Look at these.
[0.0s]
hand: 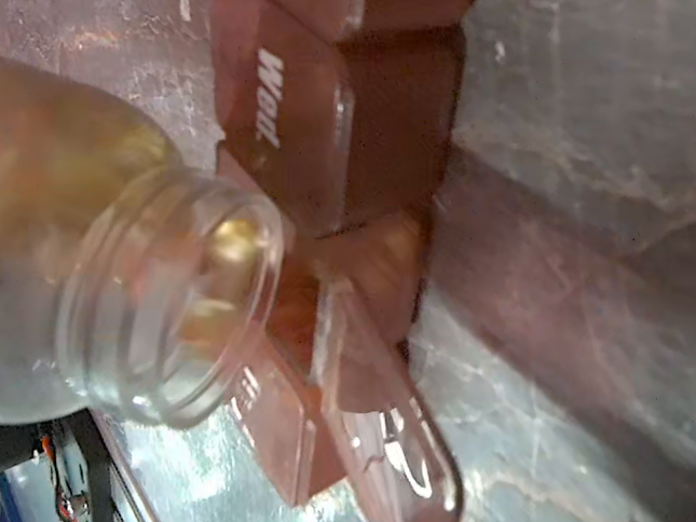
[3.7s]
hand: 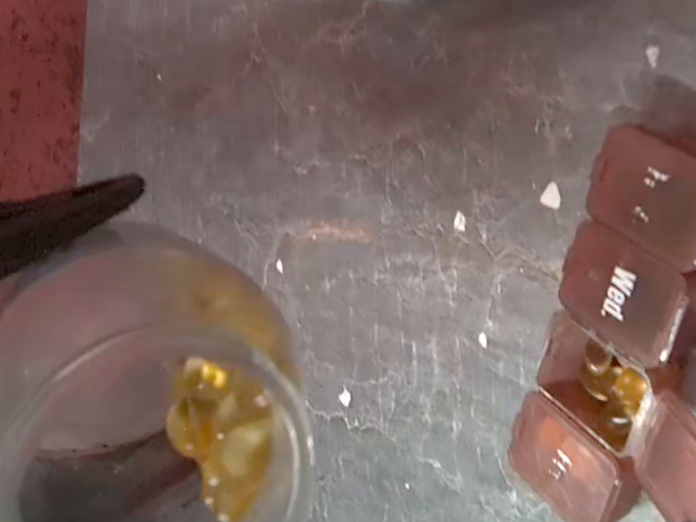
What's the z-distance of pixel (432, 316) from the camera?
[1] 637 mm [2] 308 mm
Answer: [2]
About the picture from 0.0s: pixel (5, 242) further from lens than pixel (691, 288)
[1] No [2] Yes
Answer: [2]
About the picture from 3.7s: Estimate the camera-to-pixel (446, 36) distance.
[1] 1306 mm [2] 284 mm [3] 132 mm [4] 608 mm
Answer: [2]
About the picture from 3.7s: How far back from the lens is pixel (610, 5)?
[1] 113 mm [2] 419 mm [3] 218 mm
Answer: [3]
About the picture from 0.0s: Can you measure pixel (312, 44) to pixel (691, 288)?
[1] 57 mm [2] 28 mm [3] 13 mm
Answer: [1]
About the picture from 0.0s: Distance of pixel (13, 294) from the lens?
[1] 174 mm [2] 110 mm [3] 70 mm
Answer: [2]
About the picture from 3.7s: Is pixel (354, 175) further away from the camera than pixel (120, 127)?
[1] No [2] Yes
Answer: [1]
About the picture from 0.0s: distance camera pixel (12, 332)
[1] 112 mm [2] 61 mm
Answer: [1]
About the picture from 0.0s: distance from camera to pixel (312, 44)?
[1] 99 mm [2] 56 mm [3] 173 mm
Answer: [1]
